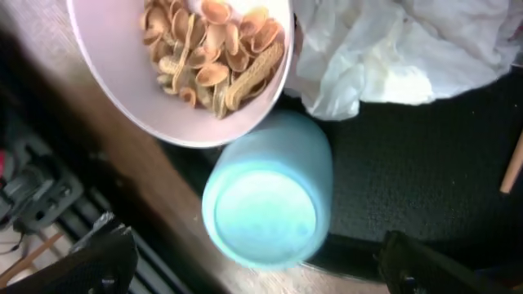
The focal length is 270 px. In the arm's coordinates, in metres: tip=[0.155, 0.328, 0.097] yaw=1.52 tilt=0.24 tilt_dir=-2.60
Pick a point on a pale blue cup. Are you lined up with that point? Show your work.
Pale blue cup: pixel (265, 207)
Where the gripper would land: (265, 217)
Offset right in the picture ≈ 0.000 m
Offset up in the picture ≈ 0.004 m
Picture right, in the arm's axes = (cos(yaw), sin(yaw)) = (cos(1.52), sin(1.52)) = (0.051, 0.999)
Picture up, in the arm's axes = (-sin(yaw), cos(yaw)) = (-0.999, 0.051)
Move = offset right × picture right + offset up × picture up = 0.000 × (0.051, 0.999) + 0.004 × (-0.999, 0.051) = (-0.004, 0.000) m
New position = tip + move = (0.155, 0.328) + (-0.004, 0.000) = (0.151, 0.328) m
Distance to move = √((-0.004)² + 0.000²) = 0.004 m
Lined up (within 0.02 m)? 0.004 < 0.02, so yes
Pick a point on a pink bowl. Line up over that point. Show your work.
Pink bowl: pixel (131, 106)
Where the gripper would land: (265, 217)
Offset right in the picture ≈ -0.085 m
Offset up in the picture ≈ 0.043 m
Picture right, in the arm's axes = (cos(yaw), sin(yaw)) = (cos(1.52), sin(1.52)) = (0.051, 0.999)
Picture up, in the arm's axes = (-sin(yaw), cos(yaw)) = (-0.999, 0.051)
Move = offset right × picture right + offset up × picture up = -0.085 × (0.051, 0.999) + 0.043 × (-0.999, 0.051) = (-0.047, -0.083) m
New position = tip + move = (0.155, 0.328) + (-0.047, -0.083) = (0.108, 0.245) m
Distance to move = √((-0.047)² + (-0.083)²) = 0.095 m
Lined up already (within 0.02 m)? 0.095 ≥ 0.02, so no
